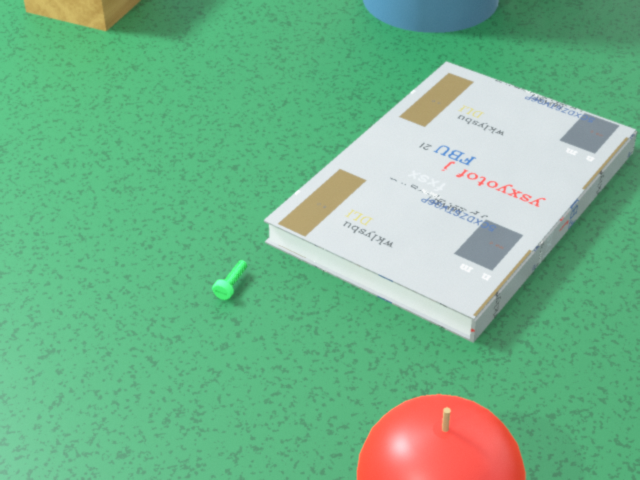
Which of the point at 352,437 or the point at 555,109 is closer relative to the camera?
the point at 352,437

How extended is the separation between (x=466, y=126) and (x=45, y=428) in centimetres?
27.3

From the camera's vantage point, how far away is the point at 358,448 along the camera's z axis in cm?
46.7

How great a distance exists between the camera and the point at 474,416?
408 mm

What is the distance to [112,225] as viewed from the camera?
57.4 cm

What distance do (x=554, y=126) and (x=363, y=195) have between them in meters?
0.118

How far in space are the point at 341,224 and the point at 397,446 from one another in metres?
0.170

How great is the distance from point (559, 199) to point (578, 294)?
54 millimetres

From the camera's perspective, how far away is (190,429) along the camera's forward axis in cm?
47.5

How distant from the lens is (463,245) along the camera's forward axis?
0.538m

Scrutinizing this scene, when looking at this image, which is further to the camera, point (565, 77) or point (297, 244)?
point (565, 77)

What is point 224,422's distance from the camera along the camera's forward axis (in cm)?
47.8

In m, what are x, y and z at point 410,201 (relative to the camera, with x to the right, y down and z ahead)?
(0.045, -0.019, 0.563)

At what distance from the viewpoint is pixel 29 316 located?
1.727ft

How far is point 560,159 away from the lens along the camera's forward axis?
0.587 metres

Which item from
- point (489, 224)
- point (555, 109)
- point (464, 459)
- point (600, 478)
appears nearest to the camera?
point (464, 459)

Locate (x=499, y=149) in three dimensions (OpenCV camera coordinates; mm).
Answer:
(94, -47, 594)
